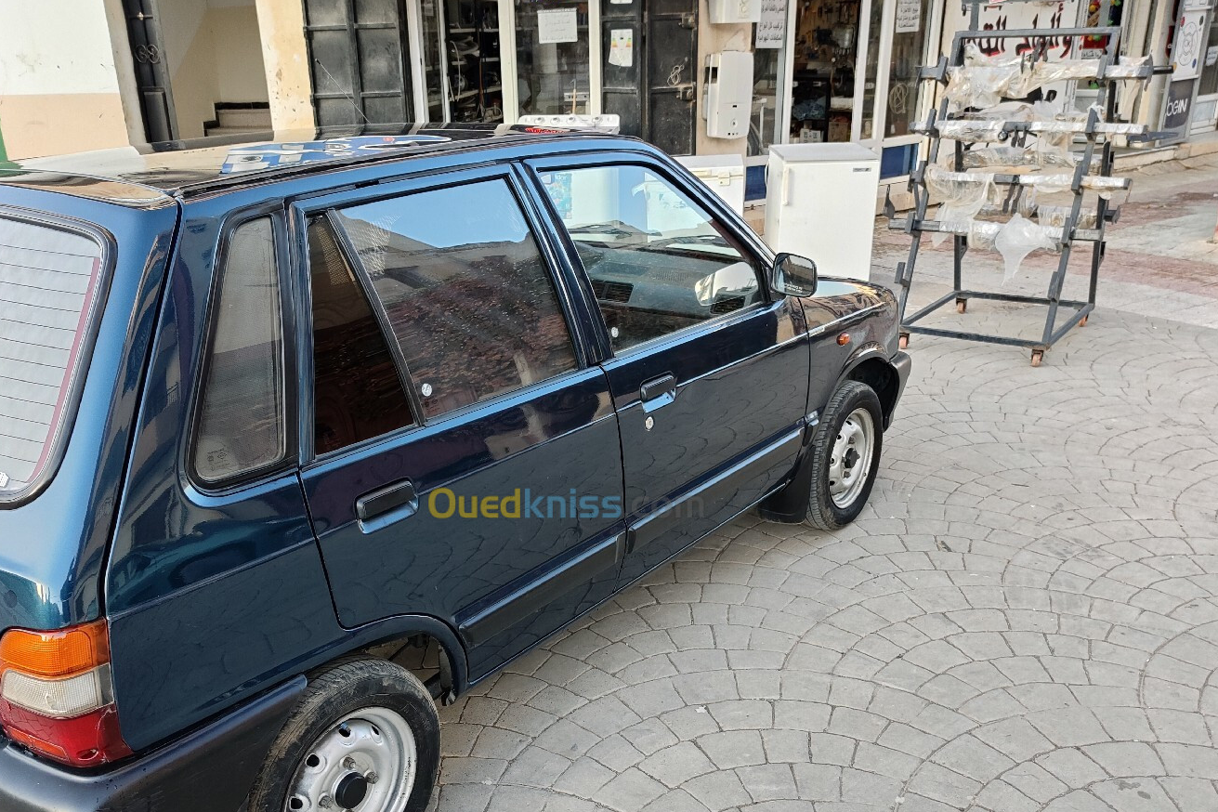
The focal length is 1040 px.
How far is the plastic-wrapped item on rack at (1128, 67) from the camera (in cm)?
653.5
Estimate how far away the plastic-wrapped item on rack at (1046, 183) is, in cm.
671.1
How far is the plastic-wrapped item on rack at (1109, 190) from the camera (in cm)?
667.6
